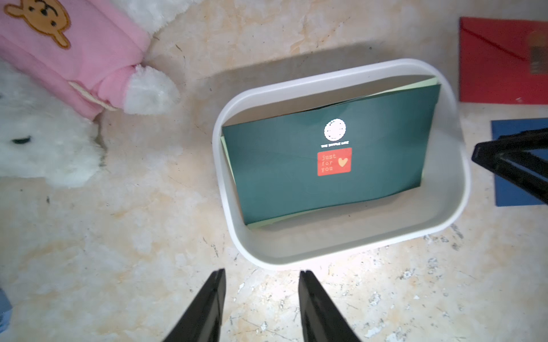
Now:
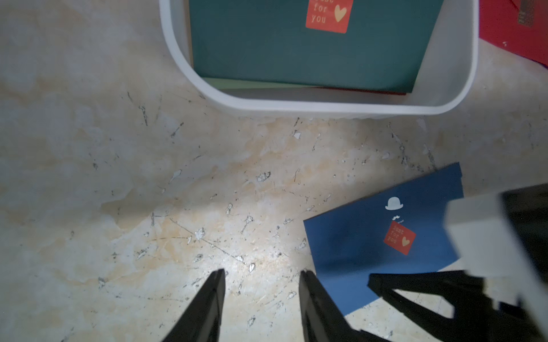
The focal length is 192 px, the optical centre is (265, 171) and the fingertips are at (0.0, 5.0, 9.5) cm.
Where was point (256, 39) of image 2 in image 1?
[283, 193]
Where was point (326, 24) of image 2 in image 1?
[333, 170]
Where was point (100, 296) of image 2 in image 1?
out of view
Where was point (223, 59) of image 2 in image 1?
[263, 209]
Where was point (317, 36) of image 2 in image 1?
[329, 178]
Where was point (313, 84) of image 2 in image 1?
[330, 206]
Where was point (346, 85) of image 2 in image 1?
[358, 200]
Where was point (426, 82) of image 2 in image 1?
[431, 184]
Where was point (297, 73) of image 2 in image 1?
[317, 202]
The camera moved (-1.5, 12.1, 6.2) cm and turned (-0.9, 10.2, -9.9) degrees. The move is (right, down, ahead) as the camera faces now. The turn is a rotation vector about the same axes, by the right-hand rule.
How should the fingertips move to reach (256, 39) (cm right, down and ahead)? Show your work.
Match in image 1: (283, 193)
Lens distortion: small
Corrected for the turn = (283, 193) rotated by (0.9, -10.2, 9.9) degrees = (245, 190)
Parallax in y = 190 - 39 = 151 px
Pixels from centre = 190 - 171 = 19 px
Depth = (focal length × move down - pixels from centre × move ahead) / parallax = (192 × 12.1 - 19 × 6.2) / 151 = (2323.2 - 117.8) / 151 = 2205.4 / 151 = 14.6 cm
Right of the camera ≈ -0.7 cm
Down from the camera ≈ -9.5 cm
Offset = (right, down, depth) - fingertips = (-0.7, -9.5, 14.6) - (0.0, 5.0, 9.5) = (-0.7, -14.5, 5.1) cm
Between the fingers? no
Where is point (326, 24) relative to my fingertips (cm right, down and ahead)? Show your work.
Match in image 1: (333, 170)
Lens distortion: small
Corrected for the turn = (333, 170) rotated by (0.9, -10.2, 9.9) degrees = (296, 175)
Parallax in y = 175 - 24 = 151 px
Pixels from centre = 175 - 171 = 4 px
Depth = (focal length × move down - pixels from centre × move ahead) / parallax = (192 × 12.1 - 4 × 6.2) / 151 = (2323.2 - 24.8) / 151 = 2298.4 / 151 = 15.2 cm
Right of the camera ≈ 4.8 cm
Down from the camera ≈ -11.0 cm
Offset = (right, down, depth) - fingertips = (4.8, -11.0, 15.2) - (0.0, 5.0, 9.5) = (4.8, -16.0, 5.7) cm
Between the fingers? no
